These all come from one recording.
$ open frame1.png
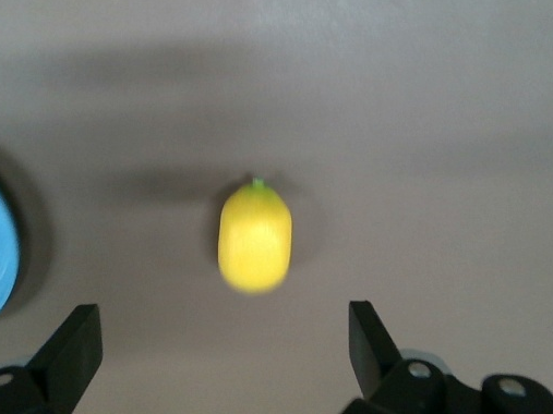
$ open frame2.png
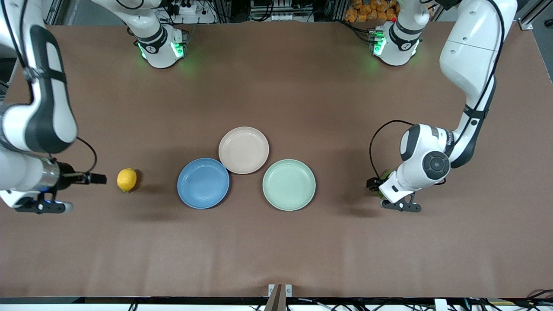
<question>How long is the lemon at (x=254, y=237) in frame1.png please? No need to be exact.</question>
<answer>Around 9 centimeters long.</answer>
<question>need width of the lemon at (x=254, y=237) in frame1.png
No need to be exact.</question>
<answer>Something like 6 centimeters.</answer>
